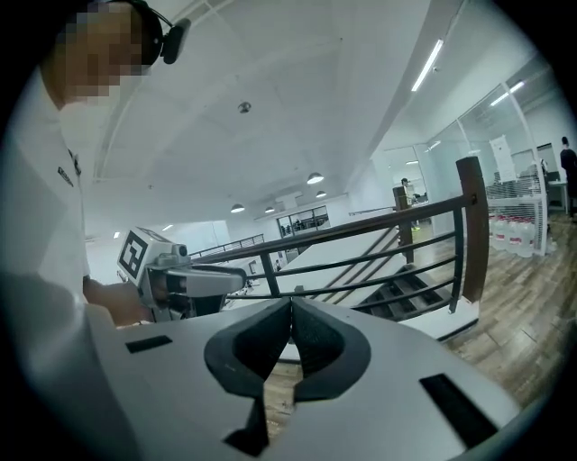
distance camera pixel (390, 241)
Use a full sentence.
=> The image puts pixel (390, 241) at a depth of 2.02 m.
Compare pixel (379, 124) with pixel (323, 329): which one is closer to the camera? Use a full sentence.
=> Pixel (379, 124) and pixel (323, 329) differ in depth, and the closer of them is pixel (323, 329).
How far into the scene is pixel (375, 248), counting from the camera? Use a full sentence.
=> The camera depth at pixel (375, 248) is 2.11 m.
In the actual world, pixel (323, 329) is how far from pixel (383, 254)? Use a full sentence.
=> The Euclidean distance from pixel (323, 329) to pixel (383, 254) measures 0.86 m.
Estimate how far from the lens pixel (383, 254) is. Use a full sentence.
=> Pixel (383, 254) has a depth from the camera of 0.72 m.
At what distance from the camera does pixel (377, 140) appear? Use a full sentence.
=> The z-distance from the camera to pixel (377, 140) is 1.97 m.
Find the depth of pixel (358, 251). Use a full sentence.
=> The range from the camera to pixel (358, 251) is 2.23 m.
